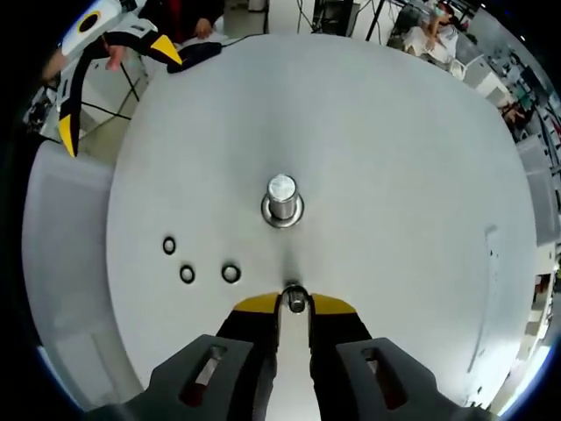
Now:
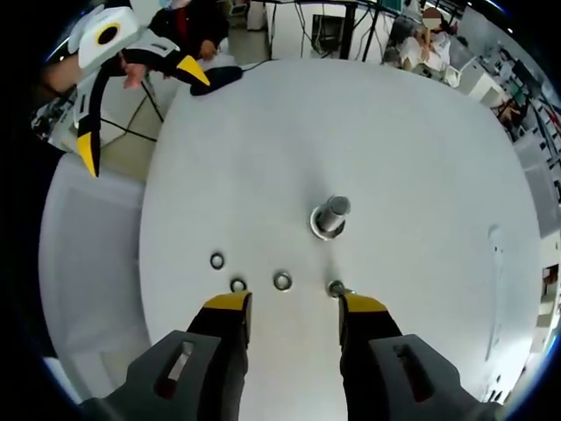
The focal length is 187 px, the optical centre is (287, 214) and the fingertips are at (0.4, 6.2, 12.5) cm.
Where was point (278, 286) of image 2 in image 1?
[226, 278]
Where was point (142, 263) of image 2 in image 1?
[108, 246]
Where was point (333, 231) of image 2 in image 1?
[288, 219]
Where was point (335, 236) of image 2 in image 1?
[291, 225]
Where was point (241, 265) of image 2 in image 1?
[191, 251]
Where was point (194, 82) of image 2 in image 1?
[167, 61]
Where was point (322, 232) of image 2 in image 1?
[276, 220]
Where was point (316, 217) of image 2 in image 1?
[268, 204]
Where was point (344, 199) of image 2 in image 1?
[289, 182]
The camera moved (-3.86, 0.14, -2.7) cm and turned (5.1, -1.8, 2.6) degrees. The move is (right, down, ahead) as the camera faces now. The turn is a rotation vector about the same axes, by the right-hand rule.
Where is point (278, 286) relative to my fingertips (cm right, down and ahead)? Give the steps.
Match in image 1: (226, 278)
Lens distortion: too large to triangulate
Estimated depth ≈ 18.2 cm
Right of the camera ≈ -0.9 cm
Down from the camera ≈ 7.4 cm
Offset = (right, down, depth) − fingertips = (-0.9, 7.4, 18.2) − (0.4, 6.2, 12.5) = (-1.3, 1.2, 5.7) cm
Is that point where the fingertips would close? no
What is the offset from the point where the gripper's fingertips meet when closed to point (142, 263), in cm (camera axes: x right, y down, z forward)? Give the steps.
Match in image 1: (108, 246)
Lens distortion: too large to triangulate
Estimated depth ≈ 19.2 cm
Right of the camera ≈ -19.8 cm
Down from the camera ≈ 6.7 cm
Offset = (right, down, depth) − fingertips = (-19.8, 6.7, 19.2) − (0.4, 6.2, 12.5) = (-20.2, 0.5, 6.7) cm
Is that point where the fingertips would close? no
